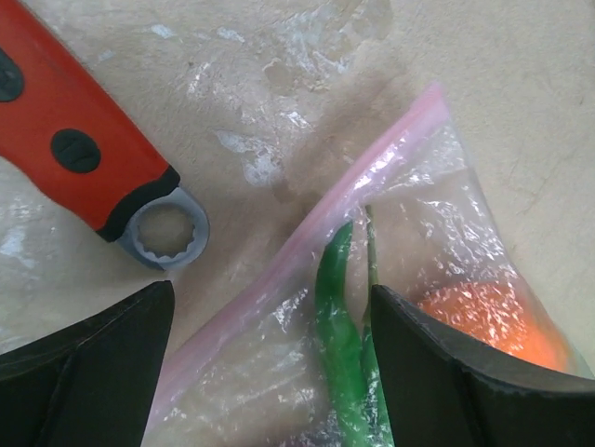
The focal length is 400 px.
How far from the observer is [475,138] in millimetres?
194

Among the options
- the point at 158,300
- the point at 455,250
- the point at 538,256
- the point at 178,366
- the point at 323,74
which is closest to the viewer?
the point at 158,300

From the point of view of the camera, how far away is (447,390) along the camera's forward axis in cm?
7.7

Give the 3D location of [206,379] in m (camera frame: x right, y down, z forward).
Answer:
(-0.043, 0.073, 0.187)

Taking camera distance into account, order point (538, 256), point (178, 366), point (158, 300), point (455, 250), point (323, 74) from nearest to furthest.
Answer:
point (158, 300), point (323, 74), point (178, 366), point (455, 250), point (538, 256)

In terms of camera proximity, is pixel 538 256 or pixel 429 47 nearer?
pixel 429 47

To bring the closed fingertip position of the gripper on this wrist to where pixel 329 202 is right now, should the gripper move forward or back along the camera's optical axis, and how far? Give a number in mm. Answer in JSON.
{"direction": "forward", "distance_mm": 25}

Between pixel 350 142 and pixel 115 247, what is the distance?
0.339 feet

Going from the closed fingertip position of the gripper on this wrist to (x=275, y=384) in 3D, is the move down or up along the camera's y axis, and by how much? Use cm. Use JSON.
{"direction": "down", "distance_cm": 5.6}

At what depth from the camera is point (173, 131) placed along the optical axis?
144mm

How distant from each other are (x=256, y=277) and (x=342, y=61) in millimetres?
96

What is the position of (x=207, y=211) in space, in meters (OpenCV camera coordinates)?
(-0.036, -0.005, 0.159)

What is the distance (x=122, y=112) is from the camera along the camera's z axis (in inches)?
4.93

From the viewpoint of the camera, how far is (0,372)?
2.63 inches

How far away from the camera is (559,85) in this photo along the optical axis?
0.200 meters

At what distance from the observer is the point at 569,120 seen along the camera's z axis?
21.2cm

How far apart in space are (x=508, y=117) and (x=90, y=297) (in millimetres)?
204

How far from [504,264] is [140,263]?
0.635ft

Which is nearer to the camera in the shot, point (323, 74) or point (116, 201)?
point (116, 201)

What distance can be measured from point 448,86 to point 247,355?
0.153 m

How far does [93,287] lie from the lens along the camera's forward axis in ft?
0.503

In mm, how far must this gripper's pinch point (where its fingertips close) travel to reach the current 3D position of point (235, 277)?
31

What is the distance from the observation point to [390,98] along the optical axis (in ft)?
0.557

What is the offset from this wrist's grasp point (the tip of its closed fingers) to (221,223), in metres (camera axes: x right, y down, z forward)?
(-0.021, -0.025, 0.015)

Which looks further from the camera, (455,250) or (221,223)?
(455,250)

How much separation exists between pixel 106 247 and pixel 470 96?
0.169 m

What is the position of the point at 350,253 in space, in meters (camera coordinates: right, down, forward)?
(0.023, 0.013, 0.179)
